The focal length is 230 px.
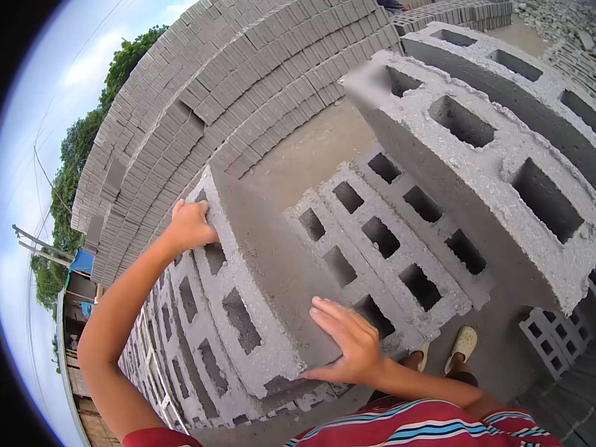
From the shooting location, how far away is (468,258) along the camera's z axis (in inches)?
11.23

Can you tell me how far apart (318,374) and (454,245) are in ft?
0.93

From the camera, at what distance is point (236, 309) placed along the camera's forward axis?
0.28m

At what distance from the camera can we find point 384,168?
44.0cm

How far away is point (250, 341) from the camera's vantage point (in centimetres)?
24.4

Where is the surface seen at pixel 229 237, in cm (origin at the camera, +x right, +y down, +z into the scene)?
(-9.0, 1.8, 29.0)

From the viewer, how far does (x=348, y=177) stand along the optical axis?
1.560 ft

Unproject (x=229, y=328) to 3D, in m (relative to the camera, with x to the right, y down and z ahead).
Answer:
(-0.086, 0.122, 0.244)

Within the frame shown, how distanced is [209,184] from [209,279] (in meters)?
0.17

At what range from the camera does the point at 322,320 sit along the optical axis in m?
0.24

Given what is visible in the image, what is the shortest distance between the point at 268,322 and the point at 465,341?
1.13 metres

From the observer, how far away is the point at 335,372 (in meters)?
0.22

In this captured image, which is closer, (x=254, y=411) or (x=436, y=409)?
(x=436, y=409)

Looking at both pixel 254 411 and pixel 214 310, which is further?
pixel 214 310

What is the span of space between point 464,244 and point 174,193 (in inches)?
107.31

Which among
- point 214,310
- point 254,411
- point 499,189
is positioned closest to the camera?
point 499,189

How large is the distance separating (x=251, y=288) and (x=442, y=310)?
11.08 inches

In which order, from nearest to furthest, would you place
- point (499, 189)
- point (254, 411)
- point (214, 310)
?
1. point (499, 189)
2. point (254, 411)
3. point (214, 310)

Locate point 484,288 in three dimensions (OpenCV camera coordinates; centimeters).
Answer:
(28.2, 10.2, 25.4)

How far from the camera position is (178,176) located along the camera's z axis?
218.5cm

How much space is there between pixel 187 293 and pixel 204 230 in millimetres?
131

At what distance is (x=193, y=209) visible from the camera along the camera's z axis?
1.047 ft
